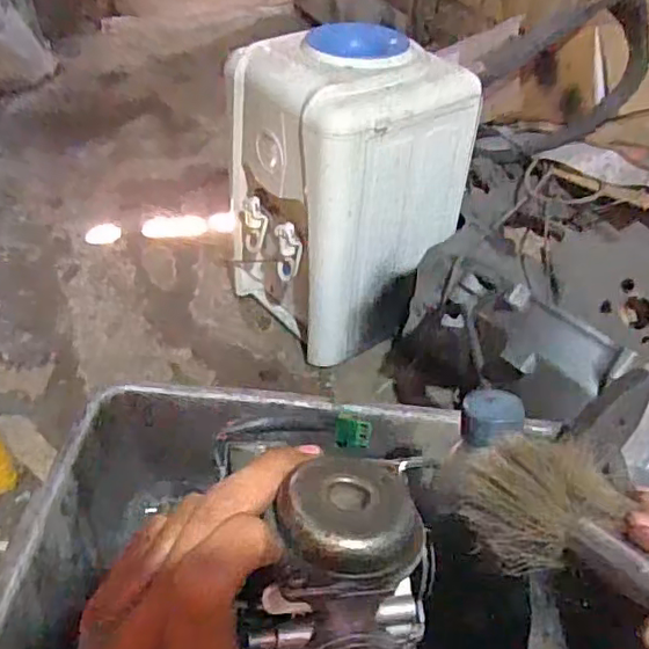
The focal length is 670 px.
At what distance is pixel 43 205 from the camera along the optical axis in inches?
60.17

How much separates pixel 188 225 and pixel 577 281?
82.2 centimetres

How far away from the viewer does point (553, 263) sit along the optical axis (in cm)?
108.3

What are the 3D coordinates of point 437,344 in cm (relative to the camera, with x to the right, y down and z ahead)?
(19.6, 3.5, 116.6)

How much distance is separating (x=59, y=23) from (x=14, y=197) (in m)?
0.998

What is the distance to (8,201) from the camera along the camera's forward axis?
154.3 cm

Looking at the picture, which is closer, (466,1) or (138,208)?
(138,208)

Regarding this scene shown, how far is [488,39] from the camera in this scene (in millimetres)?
1273

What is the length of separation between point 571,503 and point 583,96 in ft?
3.700

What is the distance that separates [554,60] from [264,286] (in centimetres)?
66.1

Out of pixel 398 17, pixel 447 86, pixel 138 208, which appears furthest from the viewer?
pixel 398 17

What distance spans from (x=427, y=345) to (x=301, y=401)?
711 millimetres

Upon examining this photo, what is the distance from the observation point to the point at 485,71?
1.225 meters

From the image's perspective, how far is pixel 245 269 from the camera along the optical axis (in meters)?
1.284

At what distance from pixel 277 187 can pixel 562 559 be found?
89.8 cm

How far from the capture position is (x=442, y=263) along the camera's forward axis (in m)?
1.146

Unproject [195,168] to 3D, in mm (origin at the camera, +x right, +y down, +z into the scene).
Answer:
(-329, -397, 1708)

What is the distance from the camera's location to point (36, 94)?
6.115 ft

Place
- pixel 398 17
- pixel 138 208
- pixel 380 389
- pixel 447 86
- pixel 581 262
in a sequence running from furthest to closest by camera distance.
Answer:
pixel 398 17, pixel 138 208, pixel 380 389, pixel 581 262, pixel 447 86

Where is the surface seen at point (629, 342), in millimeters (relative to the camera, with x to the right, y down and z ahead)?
(481, 28, 1057)

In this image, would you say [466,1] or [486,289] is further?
[466,1]

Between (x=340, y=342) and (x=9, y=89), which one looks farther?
(x=9, y=89)

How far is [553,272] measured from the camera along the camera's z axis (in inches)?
42.42
